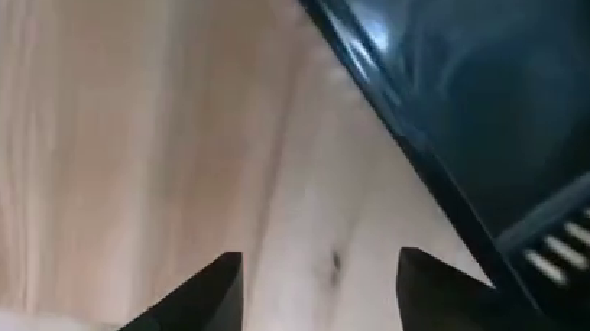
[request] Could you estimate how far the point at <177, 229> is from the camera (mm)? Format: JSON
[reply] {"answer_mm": 134}
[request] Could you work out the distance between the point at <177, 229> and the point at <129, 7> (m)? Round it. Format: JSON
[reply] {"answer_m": 0.06}
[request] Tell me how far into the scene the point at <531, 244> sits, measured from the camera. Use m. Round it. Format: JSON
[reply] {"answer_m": 0.15}
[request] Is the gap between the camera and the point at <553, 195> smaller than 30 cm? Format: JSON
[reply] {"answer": true}
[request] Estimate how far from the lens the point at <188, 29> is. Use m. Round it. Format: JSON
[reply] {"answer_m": 0.12}
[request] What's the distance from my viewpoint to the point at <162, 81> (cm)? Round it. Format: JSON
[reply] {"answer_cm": 13}
